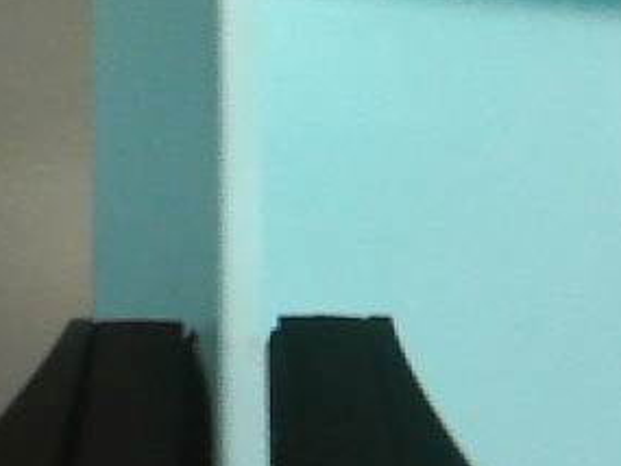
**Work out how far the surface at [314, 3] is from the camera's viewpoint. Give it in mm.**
Around 206 millimeters.

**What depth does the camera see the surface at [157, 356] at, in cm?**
Around 10.3 centimeters.

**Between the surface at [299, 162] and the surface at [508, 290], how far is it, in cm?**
Around 4.7 centimeters.

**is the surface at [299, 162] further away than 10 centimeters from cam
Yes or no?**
Yes.

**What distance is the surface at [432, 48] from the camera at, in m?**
Around 0.218 meters.

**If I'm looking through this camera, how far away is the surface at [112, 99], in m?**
Around 0.191 meters.

